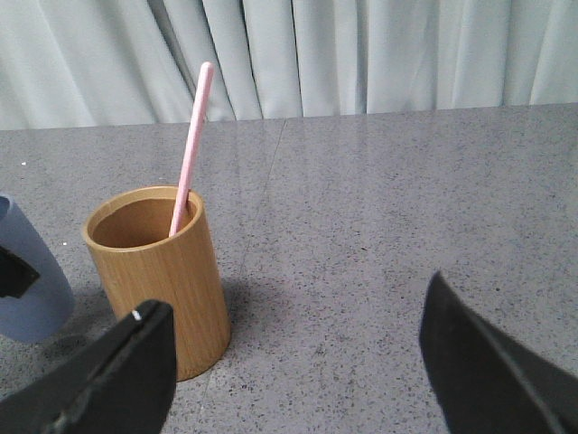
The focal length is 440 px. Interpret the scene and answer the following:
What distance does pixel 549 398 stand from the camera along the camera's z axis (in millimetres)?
68

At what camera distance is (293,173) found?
0.61m

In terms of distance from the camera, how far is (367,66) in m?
0.73

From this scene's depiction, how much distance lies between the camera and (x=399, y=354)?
0.35 m

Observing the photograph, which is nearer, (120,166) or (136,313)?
(136,313)

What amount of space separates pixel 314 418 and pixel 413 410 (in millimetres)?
68

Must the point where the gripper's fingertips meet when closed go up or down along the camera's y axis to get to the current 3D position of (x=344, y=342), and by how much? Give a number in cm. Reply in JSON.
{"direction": "down", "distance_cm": 7.8}

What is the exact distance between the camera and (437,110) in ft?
2.40

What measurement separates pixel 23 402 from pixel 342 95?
0.73m

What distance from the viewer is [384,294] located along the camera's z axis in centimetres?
40.2

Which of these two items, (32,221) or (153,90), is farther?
(153,90)

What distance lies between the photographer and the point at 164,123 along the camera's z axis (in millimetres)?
806

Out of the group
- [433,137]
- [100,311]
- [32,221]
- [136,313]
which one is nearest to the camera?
[136,313]

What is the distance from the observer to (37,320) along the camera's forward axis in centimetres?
33.6

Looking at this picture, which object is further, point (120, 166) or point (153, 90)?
point (153, 90)

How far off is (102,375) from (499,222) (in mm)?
469

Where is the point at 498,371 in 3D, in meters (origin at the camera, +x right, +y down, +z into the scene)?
(0.037, 0.028, 0.078)

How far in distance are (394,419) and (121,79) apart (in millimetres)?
688

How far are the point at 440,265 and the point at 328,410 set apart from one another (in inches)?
7.23

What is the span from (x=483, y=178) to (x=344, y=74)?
11.79 inches

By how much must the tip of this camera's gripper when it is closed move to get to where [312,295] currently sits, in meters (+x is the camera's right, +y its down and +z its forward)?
(0.022, 0.050, 0.293)

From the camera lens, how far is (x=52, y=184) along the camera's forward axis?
644mm

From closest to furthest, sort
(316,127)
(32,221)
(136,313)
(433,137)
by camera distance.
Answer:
(136,313) → (32,221) → (433,137) → (316,127)

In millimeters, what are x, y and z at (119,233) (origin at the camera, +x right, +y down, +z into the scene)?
(-126, 20, 337)

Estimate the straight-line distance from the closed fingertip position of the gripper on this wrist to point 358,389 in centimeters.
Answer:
23.7

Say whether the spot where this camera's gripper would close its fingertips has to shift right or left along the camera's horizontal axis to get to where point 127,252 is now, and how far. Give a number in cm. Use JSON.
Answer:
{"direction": "left", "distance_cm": 10.1}

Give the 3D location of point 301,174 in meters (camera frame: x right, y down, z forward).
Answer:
(0.020, -0.043, 0.599)
